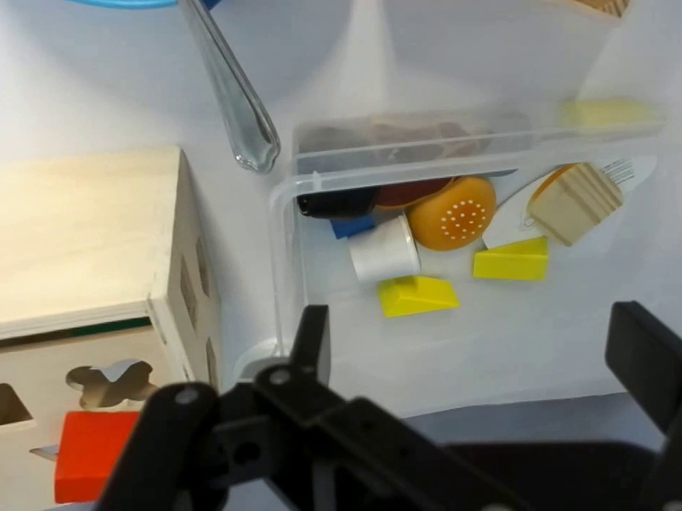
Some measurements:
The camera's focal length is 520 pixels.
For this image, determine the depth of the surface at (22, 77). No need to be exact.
30 centimetres.

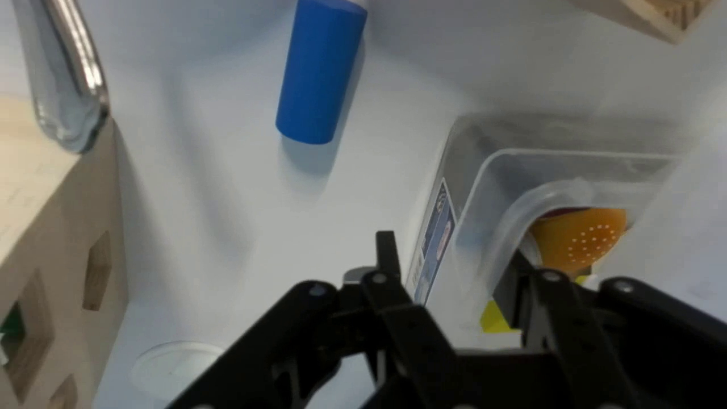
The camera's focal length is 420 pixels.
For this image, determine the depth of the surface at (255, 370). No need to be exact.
9 centimetres.

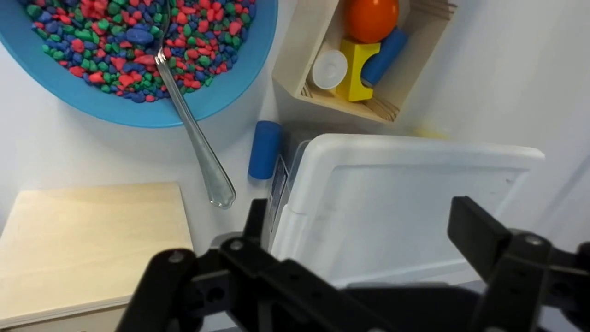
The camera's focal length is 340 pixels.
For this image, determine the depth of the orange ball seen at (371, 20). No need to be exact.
32 centimetres.

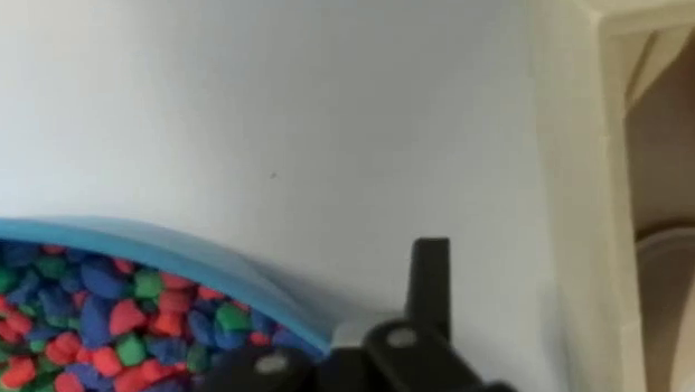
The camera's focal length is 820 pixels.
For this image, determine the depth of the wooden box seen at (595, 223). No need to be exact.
17 centimetres.

